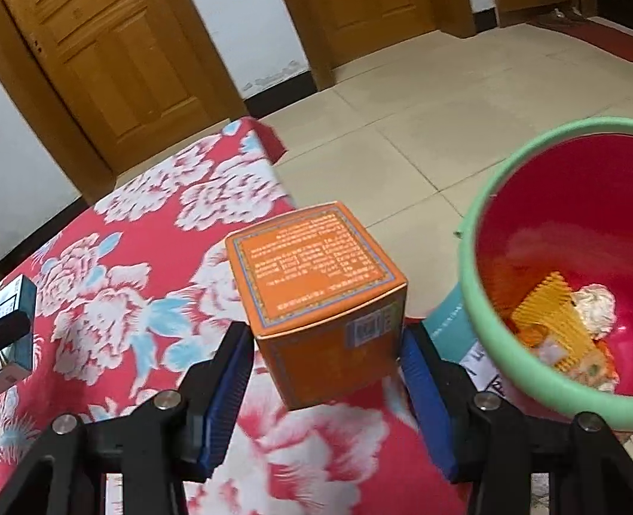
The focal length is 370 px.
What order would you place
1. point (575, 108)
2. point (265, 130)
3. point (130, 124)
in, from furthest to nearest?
point (130, 124), point (575, 108), point (265, 130)

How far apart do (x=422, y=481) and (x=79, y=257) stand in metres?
0.394

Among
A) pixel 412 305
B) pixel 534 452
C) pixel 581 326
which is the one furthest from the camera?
pixel 412 305

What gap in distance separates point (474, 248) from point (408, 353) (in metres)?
0.149

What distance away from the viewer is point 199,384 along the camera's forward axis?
0.273 feet

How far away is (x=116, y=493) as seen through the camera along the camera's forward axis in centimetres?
16.4

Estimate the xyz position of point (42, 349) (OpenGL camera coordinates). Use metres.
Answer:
(-0.265, -0.093, -0.275)

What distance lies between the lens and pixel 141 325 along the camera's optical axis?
24.6 centimetres

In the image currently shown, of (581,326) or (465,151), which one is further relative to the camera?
(465,151)

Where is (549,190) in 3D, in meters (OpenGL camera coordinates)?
(0.210, 0.058, -0.280)

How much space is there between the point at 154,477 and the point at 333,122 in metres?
1.502

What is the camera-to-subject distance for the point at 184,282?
0.850ft

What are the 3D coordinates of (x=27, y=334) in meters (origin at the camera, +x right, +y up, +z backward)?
(-0.203, -0.057, -0.195)

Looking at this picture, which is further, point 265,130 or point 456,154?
point 456,154

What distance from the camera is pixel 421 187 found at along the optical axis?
1.034 metres

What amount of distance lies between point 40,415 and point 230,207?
25.0 cm

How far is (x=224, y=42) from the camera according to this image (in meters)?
1.385

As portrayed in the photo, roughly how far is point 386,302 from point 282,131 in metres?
1.538

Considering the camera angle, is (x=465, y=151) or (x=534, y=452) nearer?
(x=534, y=452)

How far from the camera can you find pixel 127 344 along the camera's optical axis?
239 mm

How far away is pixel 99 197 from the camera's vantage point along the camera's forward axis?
5.608 feet

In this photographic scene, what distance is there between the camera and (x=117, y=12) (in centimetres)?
127.8

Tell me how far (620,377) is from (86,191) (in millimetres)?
2099
